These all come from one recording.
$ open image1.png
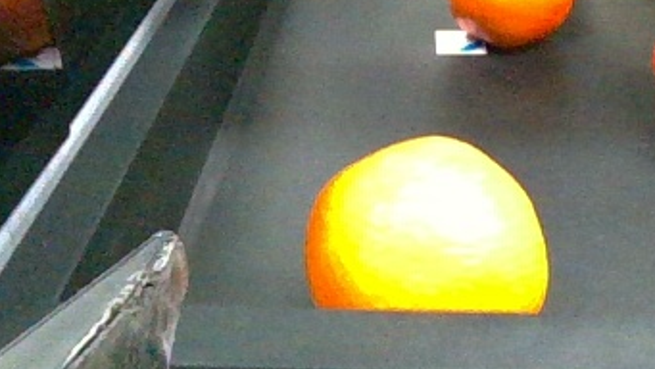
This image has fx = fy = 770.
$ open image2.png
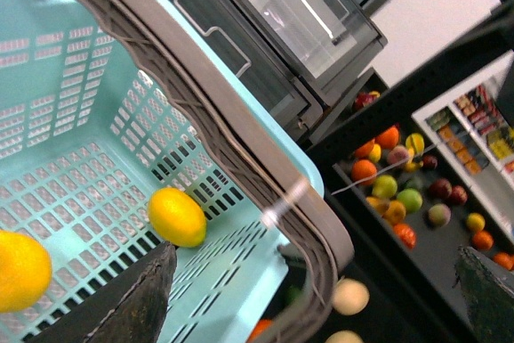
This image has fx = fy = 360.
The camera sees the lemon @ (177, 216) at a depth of 41.2 cm.
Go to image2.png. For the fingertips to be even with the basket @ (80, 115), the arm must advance 31.5 cm.
